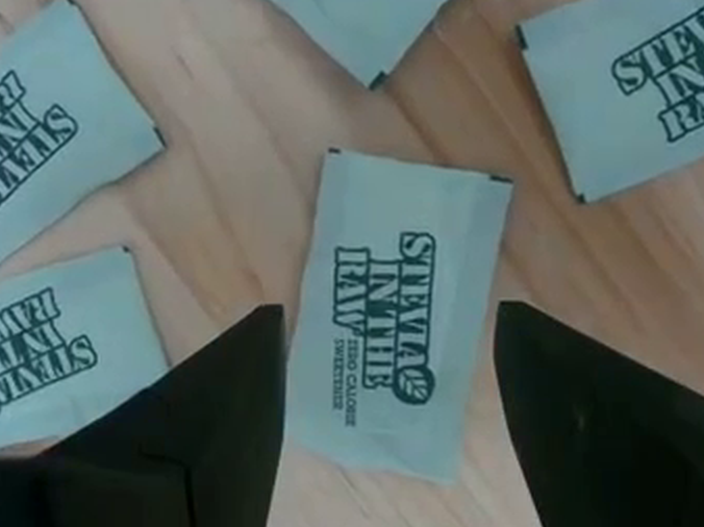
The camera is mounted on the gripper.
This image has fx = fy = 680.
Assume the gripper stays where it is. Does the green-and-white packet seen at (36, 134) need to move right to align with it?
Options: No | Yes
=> Yes
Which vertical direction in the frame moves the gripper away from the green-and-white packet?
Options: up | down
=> down
